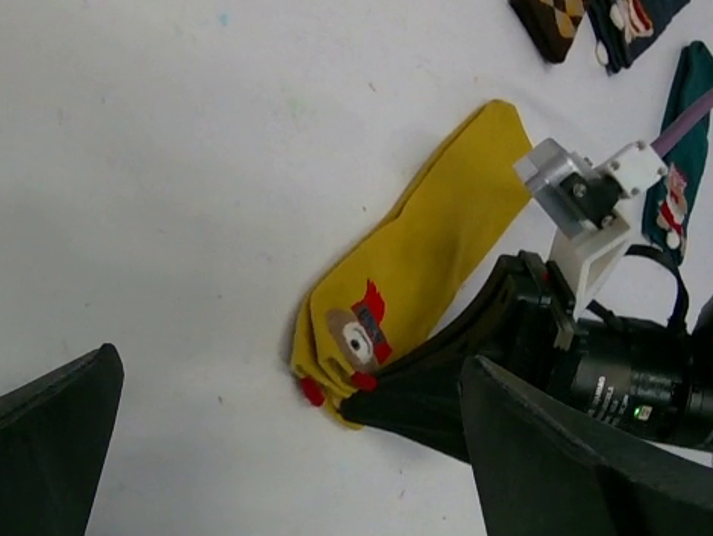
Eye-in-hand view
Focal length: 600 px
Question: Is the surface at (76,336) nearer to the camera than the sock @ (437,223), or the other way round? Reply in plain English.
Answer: The surface at (76,336) is nearer.

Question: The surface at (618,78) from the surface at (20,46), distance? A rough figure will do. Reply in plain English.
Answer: Around 533 millimeters.

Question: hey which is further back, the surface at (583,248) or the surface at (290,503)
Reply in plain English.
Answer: Probably the surface at (290,503).

